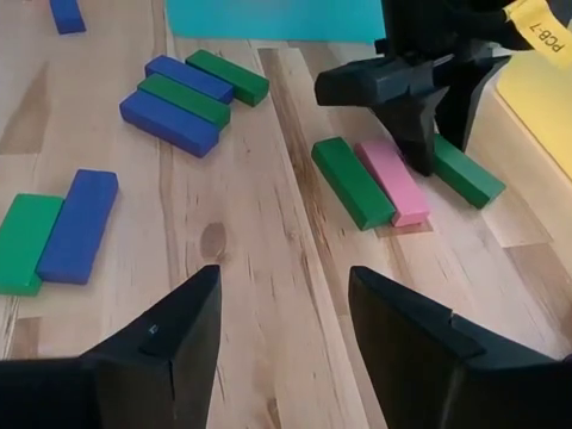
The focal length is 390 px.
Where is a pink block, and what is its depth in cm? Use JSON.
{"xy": [377, 153], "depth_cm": 28.9}
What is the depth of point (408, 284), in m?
0.242
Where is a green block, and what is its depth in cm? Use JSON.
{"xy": [6, 275], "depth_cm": 20.5}
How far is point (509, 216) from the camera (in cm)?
28.4
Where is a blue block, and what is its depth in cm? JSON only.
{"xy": [64, 267], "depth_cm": 21.1}
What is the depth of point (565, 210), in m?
0.293
